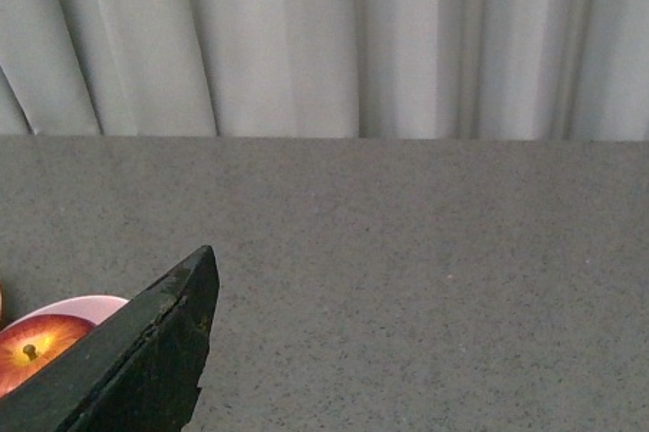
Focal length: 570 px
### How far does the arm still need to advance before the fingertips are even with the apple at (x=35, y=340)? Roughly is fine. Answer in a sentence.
The apple at (x=35, y=340) is 16cm ahead.

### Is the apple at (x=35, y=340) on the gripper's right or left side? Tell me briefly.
Going by the photo, left.

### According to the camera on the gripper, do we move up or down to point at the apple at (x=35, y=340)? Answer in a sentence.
Shift down, then it points at the apple at (x=35, y=340).

